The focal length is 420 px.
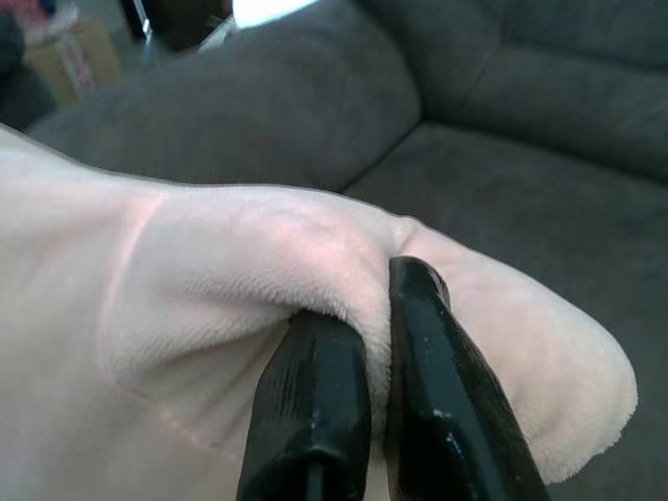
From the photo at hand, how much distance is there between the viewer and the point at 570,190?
500mm

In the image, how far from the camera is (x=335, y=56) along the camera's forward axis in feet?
1.809

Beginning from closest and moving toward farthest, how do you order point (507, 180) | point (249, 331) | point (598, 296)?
point (249, 331), point (598, 296), point (507, 180)

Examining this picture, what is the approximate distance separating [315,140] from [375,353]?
17.30 inches

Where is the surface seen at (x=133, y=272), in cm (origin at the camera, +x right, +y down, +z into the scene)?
(-4.3, 0.6, 8.9)

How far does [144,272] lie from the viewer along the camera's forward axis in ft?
0.282

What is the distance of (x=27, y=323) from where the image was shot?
0.099 meters

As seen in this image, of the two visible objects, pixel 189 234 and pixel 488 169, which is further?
pixel 488 169

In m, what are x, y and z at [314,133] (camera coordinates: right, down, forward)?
(-0.023, -0.129, 0.484)

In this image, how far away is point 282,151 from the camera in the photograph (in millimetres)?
451

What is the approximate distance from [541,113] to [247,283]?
1.929 ft

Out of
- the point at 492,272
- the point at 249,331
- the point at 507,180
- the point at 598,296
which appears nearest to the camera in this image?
the point at 249,331

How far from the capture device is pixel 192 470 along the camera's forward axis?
8.7 centimetres

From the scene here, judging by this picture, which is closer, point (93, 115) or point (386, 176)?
point (93, 115)

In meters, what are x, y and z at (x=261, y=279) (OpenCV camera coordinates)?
(-0.012, 0.006, 0.069)

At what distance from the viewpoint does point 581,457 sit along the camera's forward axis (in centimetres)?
8.6

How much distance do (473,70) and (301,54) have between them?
23.4 cm

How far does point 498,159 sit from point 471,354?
53.8 centimetres

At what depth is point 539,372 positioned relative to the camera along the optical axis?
78mm

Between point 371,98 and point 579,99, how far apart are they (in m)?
0.261

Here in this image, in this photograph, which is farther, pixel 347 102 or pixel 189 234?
pixel 347 102

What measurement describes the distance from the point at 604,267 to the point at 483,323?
400 millimetres

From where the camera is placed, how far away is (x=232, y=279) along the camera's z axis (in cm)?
7.2
